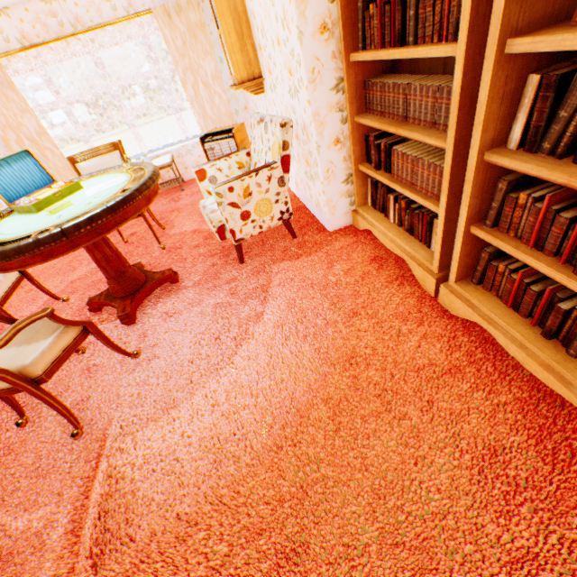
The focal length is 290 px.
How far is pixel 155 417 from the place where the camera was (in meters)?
1.98

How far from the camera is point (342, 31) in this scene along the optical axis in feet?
6.91

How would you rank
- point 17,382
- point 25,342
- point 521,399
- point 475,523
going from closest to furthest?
point 475,523, point 521,399, point 17,382, point 25,342

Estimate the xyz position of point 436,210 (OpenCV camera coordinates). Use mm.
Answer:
(978, -514, 1902)

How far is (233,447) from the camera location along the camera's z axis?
5.58 ft

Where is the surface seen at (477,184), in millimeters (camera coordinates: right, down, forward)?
(988, -545, 1510)

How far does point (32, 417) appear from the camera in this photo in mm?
2238

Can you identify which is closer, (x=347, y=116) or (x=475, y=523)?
(x=475, y=523)

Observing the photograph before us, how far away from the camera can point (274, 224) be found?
2969 millimetres

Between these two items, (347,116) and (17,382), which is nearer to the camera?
(17,382)

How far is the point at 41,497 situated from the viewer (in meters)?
1.76

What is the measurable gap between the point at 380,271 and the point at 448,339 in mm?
844

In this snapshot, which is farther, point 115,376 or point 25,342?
point 115,376

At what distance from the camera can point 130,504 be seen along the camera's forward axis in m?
1.61

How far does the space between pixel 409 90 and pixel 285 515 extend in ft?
8.42

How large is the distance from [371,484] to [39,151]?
685 cm

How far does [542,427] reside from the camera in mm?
1418

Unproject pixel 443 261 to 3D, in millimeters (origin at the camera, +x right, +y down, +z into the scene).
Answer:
(1084, -193, 2023)

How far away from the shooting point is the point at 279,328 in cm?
233

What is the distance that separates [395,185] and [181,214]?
3.57m

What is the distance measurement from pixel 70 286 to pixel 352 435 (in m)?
3.91

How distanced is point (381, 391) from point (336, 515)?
2.28 feet

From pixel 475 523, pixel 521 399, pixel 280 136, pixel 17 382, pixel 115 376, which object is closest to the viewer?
pixel 475 523
